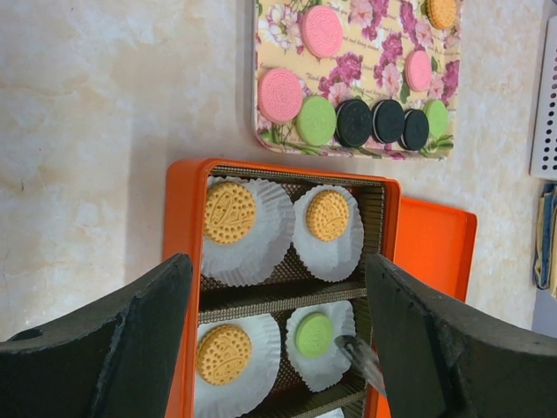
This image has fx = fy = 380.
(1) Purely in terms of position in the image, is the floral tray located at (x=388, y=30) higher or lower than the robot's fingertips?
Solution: higher
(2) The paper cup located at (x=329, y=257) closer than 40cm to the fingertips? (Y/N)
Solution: Y
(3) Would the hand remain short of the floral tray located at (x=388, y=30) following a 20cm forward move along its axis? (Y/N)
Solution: Y
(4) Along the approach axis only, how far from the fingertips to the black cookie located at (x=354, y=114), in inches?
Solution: 8.9in
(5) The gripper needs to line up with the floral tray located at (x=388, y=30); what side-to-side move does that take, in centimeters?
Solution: 11.6cm right
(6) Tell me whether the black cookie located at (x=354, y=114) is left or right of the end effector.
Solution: right
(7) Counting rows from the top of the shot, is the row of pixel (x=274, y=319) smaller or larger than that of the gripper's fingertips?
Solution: larger
